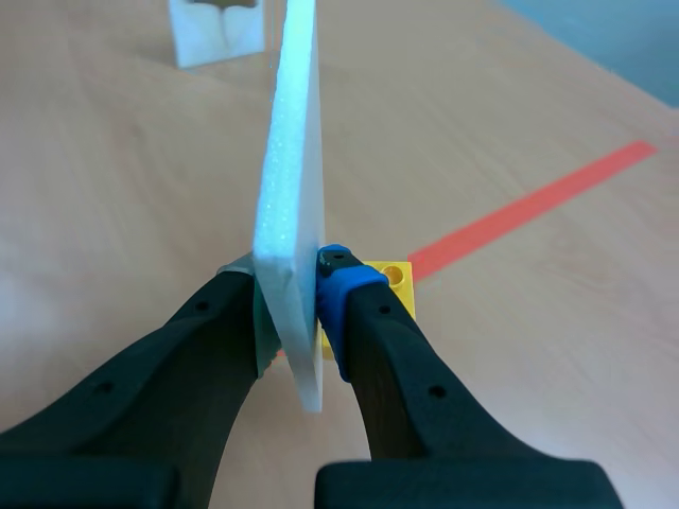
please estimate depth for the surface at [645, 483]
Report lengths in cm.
The z-distance from the camera to the surface at [645, 483] is 22.0 cm.

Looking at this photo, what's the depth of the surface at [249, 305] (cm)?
The depth of the surface at [249, 305] is 10.5 cm.

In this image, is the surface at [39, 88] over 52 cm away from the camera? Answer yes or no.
No.

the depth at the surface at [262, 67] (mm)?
The range from the camera to the surface at [262, 67] is 428 mm.

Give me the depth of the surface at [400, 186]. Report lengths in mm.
Relative to the camera, the surface at [400, 186] sits at a depth of 343 mm.

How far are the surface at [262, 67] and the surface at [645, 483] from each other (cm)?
Measured point to point, the surface at [262, 67] and the surface at [645, 483] are 45.2 cm apart.

